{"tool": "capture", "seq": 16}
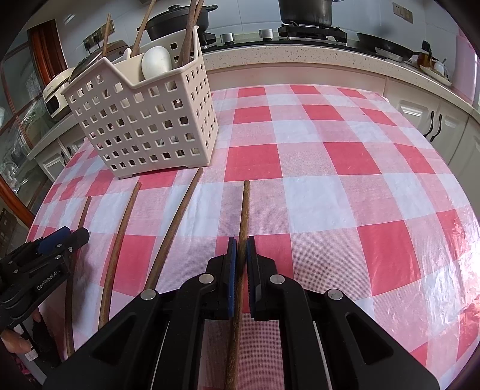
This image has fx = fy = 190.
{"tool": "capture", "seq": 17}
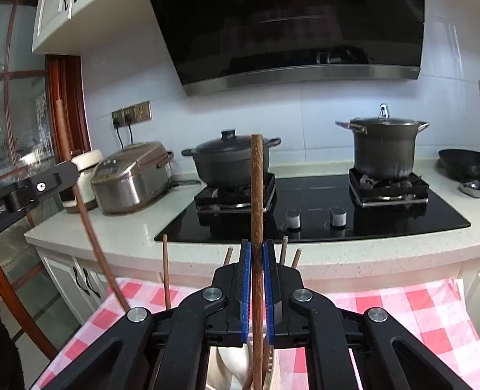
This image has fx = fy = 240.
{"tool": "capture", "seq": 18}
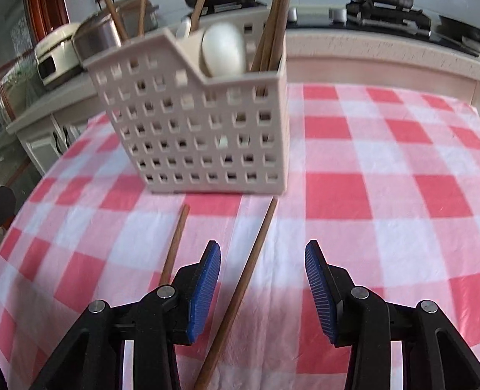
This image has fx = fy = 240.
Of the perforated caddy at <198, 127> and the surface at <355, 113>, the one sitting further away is the surface at <355, 113>.
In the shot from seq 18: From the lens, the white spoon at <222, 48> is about 0.165 meters away.
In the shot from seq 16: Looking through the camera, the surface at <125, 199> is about 0.187 meters away.
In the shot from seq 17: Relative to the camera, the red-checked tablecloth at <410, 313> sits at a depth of 0.329 meters.
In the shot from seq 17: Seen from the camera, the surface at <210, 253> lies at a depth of 0.503 meters.
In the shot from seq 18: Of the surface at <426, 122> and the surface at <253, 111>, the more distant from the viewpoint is the surface at <426, 122>.
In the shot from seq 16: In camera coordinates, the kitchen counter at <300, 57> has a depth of 0.290 meters.
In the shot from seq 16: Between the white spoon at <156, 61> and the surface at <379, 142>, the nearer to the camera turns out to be the white spoon at <156, 61>.
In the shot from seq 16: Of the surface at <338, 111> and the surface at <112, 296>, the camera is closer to the surface at <112, 296>.
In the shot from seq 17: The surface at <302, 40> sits 0.645 meters from the camera.
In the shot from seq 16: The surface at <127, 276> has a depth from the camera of 0.127 meters.
